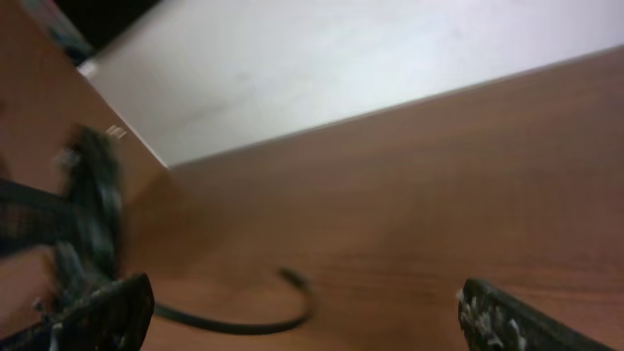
distance camera the spot at pixel [281, 315]
A: 63.3 cm
B: 21.0 cm
C: 36.5 cm
C
Depth of the spot at pixel [421, 158] from the viewer?
A: 72.6 cm
B: 47.3 cm
C: 30.8 cm
B
Need depth of the spot at pixel [212, 218] from the camera.
A: 89.8 cm
B: 45.3 cm
C: 63.8 cm
D: 126.5 cm
C
